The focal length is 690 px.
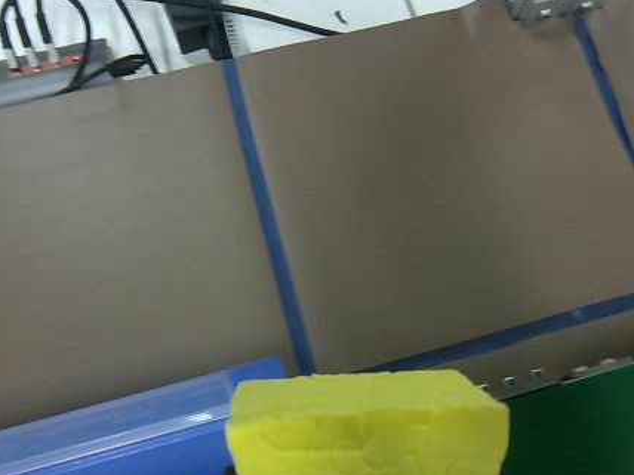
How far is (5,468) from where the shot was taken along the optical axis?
30.1 centimetres

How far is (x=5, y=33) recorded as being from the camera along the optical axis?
1.597 feet

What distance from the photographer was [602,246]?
0.423 meters

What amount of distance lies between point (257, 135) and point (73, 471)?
234mm

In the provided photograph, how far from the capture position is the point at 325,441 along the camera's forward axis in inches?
5.12

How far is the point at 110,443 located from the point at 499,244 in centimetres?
25.2

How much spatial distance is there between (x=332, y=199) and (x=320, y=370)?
0.356ft

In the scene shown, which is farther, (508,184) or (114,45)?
(114,45)

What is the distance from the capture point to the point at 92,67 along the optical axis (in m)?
0.488

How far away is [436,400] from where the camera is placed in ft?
0.440

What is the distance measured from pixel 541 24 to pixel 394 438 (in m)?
0.426

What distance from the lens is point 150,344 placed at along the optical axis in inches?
15.45

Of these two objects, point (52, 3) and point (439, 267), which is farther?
point (52, 3)

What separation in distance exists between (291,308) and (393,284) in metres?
0.063

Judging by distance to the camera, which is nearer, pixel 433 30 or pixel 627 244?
pixel 627 244

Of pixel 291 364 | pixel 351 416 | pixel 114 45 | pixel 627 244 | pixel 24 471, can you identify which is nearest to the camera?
pixel 351 416

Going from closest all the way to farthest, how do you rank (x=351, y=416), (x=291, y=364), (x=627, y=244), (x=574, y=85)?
(x=351, y=416)
(x=291, y=364)
(x=627, y=244)
(x=574, y=85)

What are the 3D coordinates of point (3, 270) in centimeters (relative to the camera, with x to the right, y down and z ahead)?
(-18.7, 2.0, 40.8)

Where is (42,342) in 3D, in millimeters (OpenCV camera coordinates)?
(-158, 61, 391)

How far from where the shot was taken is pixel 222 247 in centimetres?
41.6

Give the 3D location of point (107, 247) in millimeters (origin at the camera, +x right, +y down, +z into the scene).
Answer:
(-127, 6, 415)

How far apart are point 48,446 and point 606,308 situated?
31.6 cm

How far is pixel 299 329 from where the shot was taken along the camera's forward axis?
398 millimetres
